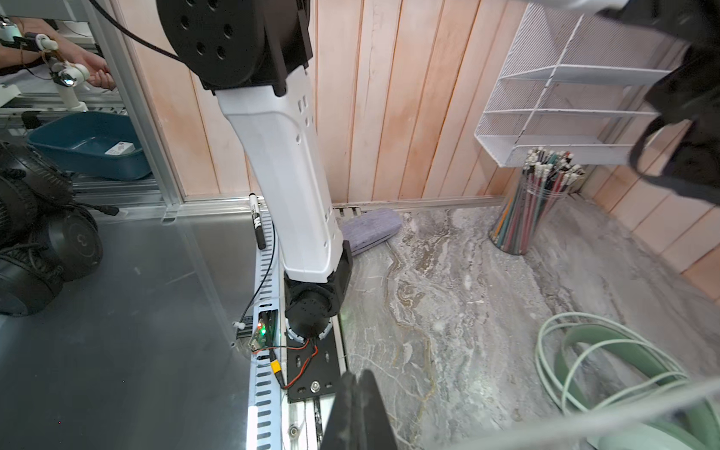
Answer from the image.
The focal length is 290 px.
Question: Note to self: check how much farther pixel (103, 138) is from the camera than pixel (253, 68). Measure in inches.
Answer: I'd say 20.9 inches.

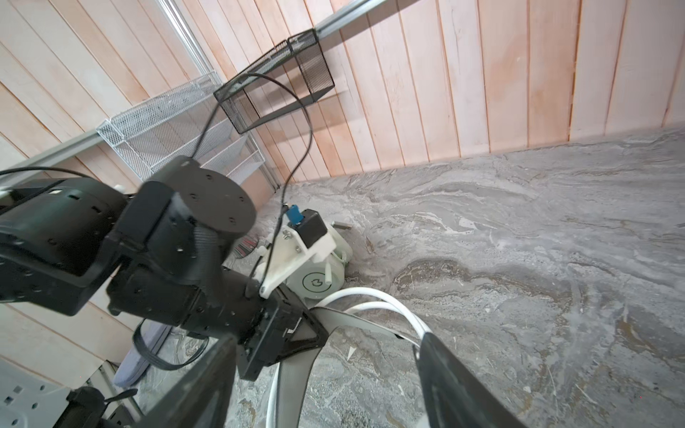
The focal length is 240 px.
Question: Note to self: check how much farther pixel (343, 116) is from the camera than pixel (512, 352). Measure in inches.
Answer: I'd say 17.8 inches.

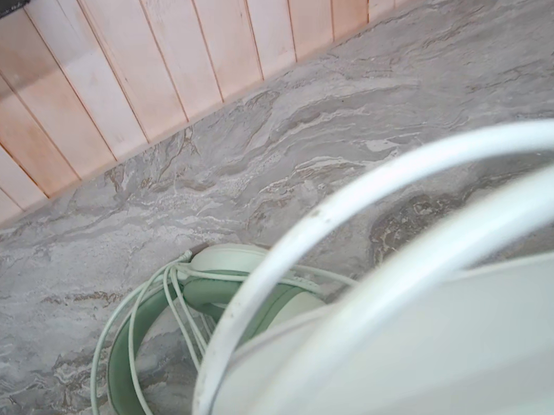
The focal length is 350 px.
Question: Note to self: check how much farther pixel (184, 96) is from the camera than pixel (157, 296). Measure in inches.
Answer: I'd say 10.3 inches.

